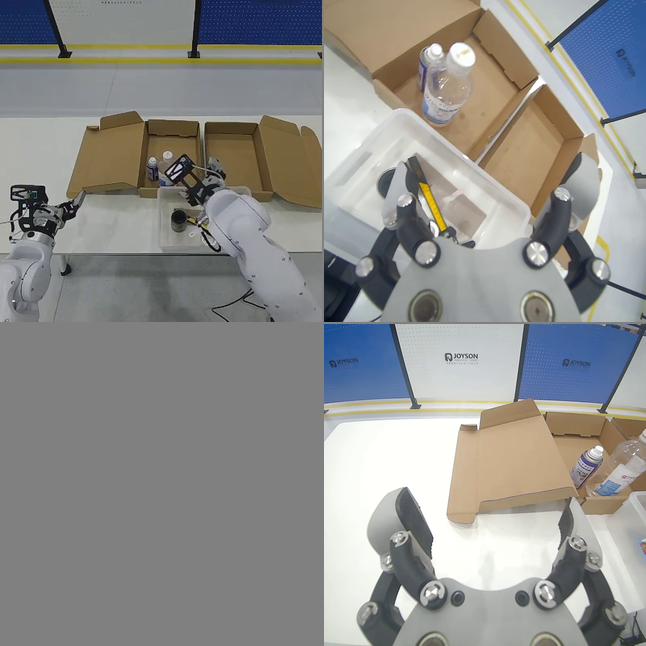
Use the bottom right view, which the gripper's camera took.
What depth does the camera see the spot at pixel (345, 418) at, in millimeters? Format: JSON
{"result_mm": 2153}
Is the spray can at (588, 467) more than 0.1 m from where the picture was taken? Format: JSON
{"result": true}
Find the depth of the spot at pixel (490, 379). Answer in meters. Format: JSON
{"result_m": 2.022}
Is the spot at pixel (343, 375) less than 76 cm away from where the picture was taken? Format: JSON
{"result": false}
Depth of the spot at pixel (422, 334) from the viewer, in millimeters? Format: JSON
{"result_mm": 1635}
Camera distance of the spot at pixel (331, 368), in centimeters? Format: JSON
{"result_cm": 180.4}
